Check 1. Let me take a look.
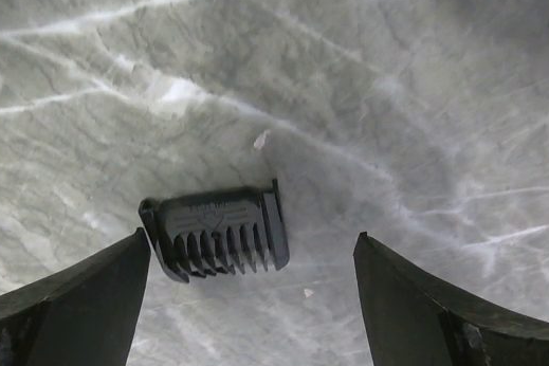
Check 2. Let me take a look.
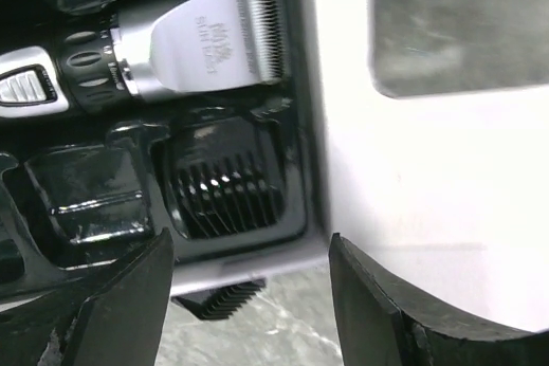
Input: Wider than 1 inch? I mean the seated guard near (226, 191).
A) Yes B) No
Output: A)
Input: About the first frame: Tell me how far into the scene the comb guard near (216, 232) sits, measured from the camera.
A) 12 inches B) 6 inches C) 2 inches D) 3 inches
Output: B)
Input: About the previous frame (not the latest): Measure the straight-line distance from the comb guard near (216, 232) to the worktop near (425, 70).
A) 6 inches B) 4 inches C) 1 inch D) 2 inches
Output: B)
